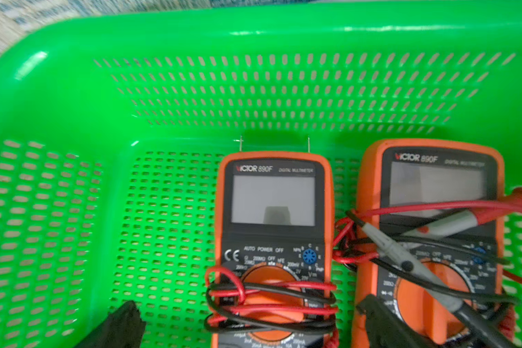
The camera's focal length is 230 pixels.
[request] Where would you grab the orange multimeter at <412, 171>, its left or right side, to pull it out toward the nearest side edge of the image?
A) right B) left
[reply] A
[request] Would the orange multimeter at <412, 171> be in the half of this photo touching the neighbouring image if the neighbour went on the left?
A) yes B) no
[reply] B
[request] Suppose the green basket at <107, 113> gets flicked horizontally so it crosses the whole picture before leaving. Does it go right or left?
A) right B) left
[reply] A
